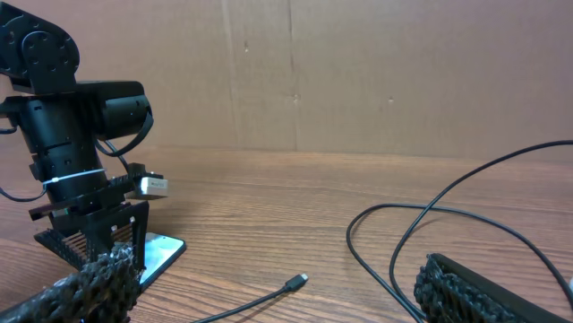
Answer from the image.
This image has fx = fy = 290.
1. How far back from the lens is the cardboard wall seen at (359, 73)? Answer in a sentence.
The cardboard wall seen at (359, 73) sits 55.8 centimeters from the camera.
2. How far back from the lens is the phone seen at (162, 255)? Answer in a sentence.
The phone seen at (162, 255) sits 36.7 centimeters from the camera.
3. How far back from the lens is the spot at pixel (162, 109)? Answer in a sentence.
The spot at pixel (162, 109) sits 71.9 centimeters from the camera.
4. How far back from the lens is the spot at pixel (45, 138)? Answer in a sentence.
The spot at pixel (45, 138) sits 29.0 centimeters from the camera.
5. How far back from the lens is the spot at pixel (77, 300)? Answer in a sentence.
The spot at pixel (77, 300) sits 6.6 centimeters from the camera.
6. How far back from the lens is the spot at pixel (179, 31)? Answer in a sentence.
The spot at pixel (179, 31) sits 62.9 centimeters from the camera.
